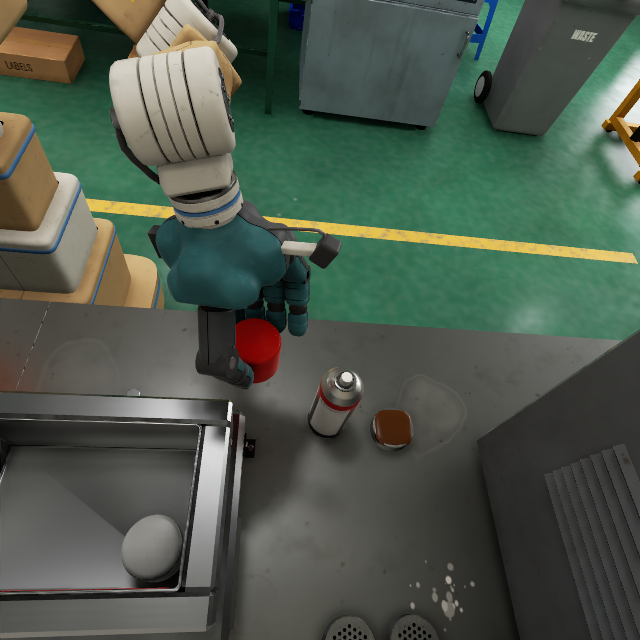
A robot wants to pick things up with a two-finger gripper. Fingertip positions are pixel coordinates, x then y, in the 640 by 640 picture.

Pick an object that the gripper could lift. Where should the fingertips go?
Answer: [[371, 412], [410, 449]]

